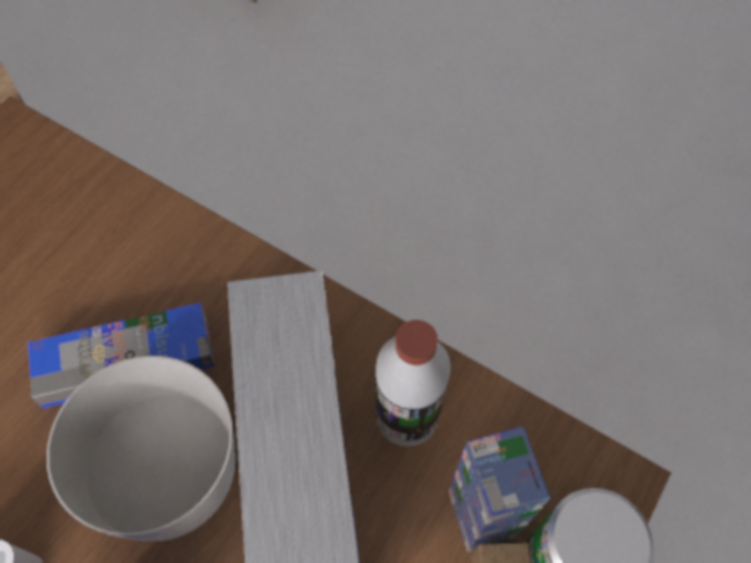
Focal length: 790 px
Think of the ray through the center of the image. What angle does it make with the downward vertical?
Approximately 28°

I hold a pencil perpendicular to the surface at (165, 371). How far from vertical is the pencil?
Approximately 84°

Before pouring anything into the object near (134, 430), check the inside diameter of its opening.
Approximately 13.9 cm

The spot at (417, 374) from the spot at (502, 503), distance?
Approximately 10.8 cm

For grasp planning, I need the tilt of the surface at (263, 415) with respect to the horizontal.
Approximately 0°

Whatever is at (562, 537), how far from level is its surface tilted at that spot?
Approximately 1°

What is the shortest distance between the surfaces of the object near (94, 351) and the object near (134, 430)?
Approximately 1.3 cm

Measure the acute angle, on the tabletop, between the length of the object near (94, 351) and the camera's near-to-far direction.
Approximately 75°

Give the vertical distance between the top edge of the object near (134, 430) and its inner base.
Approximately 6.9 cm

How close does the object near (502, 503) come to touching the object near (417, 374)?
Approximately 4.8 cm

